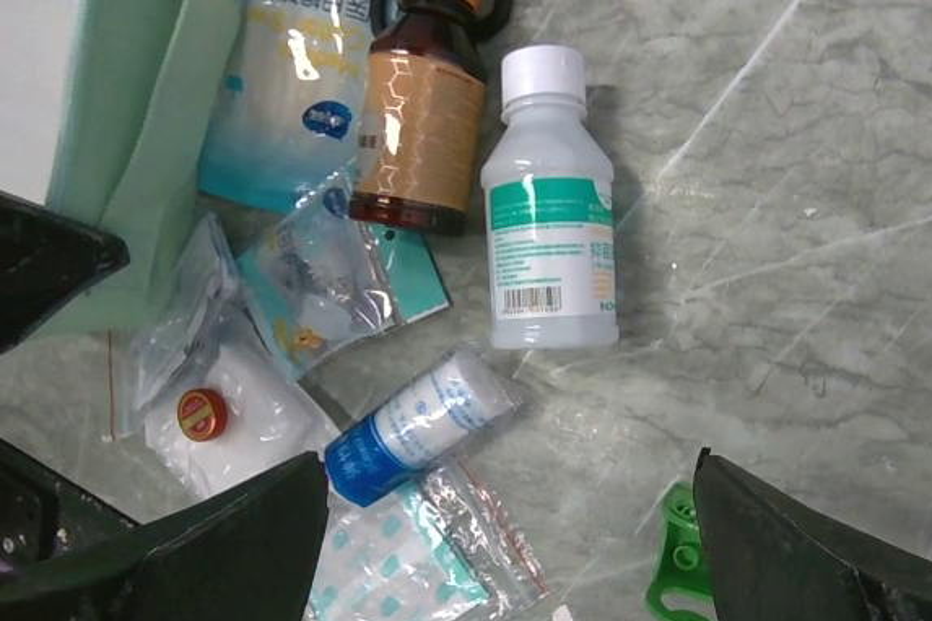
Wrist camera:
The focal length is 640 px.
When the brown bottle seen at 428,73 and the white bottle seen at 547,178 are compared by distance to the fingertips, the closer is the white bottle.
